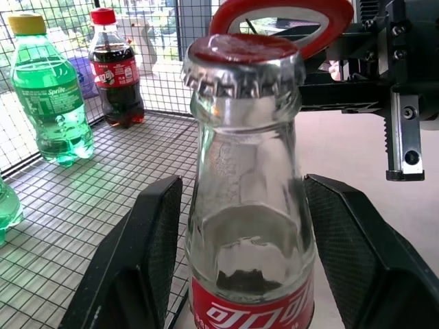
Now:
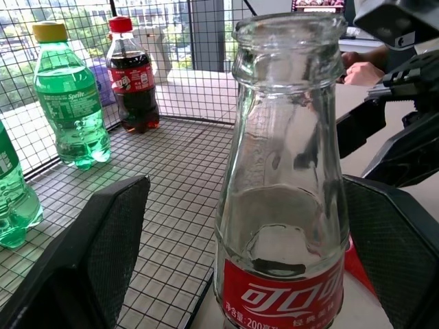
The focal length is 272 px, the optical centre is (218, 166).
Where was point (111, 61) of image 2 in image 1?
[94, 54]
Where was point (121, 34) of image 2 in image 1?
[104, 26]
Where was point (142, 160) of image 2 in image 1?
[126, 156]
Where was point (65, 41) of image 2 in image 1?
[44, 34]
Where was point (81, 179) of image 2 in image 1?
[63, 176]
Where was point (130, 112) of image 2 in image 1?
[114, 107]
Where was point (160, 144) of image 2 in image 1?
[144, 140]
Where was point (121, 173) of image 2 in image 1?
[104, 170]
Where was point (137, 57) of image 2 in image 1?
[121, 51]
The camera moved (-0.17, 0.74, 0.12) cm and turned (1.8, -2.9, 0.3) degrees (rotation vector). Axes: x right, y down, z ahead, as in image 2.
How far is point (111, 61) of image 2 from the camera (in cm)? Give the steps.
In image 1: (94, 54)
Lens distortion: small
With the camera's turn undone = (94, 54) rotated by (-1.8, 2.9, -0.3) degrees = (111, 67)
Parallax in y = 67 - 61 = 6 px, too small to triangulate
Depth ≈ 35.8 cm
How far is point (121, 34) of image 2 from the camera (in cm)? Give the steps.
In image 1: (104, 26)
Lens distortion: small
With the camera's turn undone = (104, 26) rotated by (-1.8, 2.9, -0.3) degrees = (121, 40)
Parallax in y = 40 - 34 = 6 px, too small to triangulate
Depth ≈ 35.3 cm
